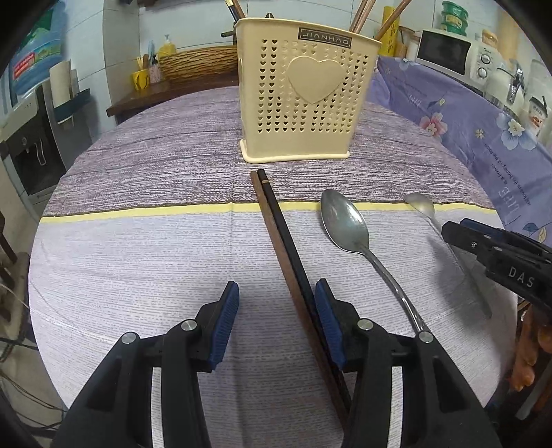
Depth estimate for the striped lilac tablecloth at (137, 241), please. I need it in mm.
149 mm

Would the wicker basket at (196, 62) be farther from the viewpoint than the cream heart-patterned utensil holder at (304, 96)?
yes

Measure the straight-line distance from the shiny metal spoon at (345, 220) to the cream heart-patterned utensil holder at (304, 96). I need it in mm.
127 mm

